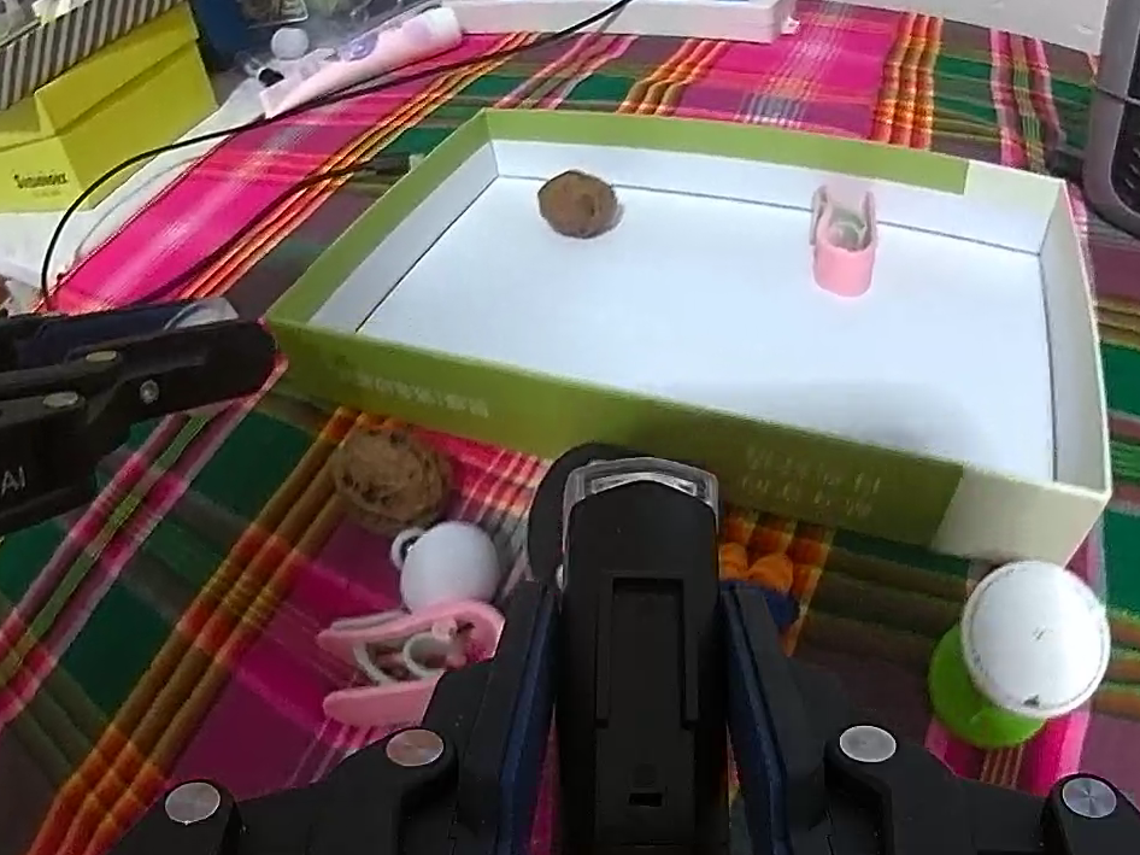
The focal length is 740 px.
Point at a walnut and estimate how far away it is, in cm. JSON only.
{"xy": [579, 204], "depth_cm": 26.7}
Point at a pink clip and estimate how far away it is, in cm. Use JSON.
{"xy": [844, 238], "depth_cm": 24.5}
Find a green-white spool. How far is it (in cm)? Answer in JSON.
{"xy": [1028, 654], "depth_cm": 12.6}
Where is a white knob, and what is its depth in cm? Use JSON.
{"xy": [452, 560], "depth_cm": 16.7}
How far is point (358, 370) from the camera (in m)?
0.212
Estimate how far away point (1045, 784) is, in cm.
13.3
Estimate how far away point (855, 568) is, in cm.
17.6
